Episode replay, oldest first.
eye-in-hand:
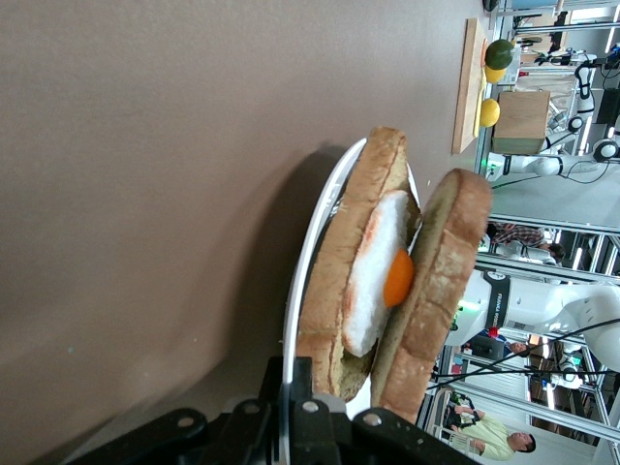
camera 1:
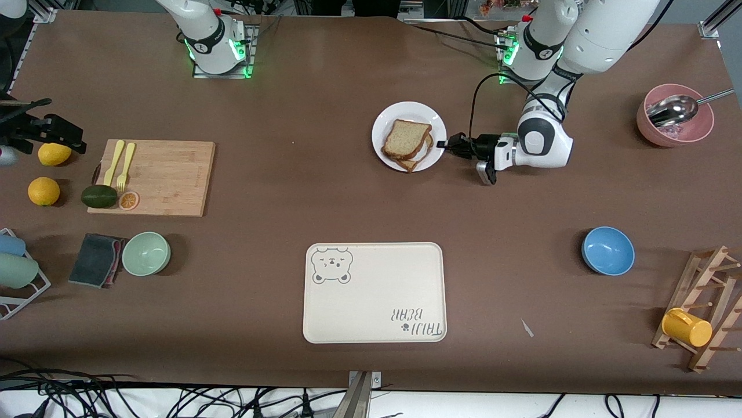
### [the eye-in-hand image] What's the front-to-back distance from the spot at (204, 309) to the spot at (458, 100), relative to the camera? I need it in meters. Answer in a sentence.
The depth of the spot at (458, 100) exceeds that of the spot at (204, 309) by 0.574 m.

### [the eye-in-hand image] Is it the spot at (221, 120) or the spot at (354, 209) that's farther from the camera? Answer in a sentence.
Ranking the spot at (221, 120) and the spot at (354, 209) by depth, the farther comes out as the spot at (354, 209).

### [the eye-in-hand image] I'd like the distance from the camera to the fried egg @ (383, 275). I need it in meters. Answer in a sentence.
The camera is separated from the fried egg @ (383, 275) by 0.186 m.

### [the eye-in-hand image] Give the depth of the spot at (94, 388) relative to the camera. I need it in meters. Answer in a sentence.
The depth of the spot at (94, 388) is 0.102 m.

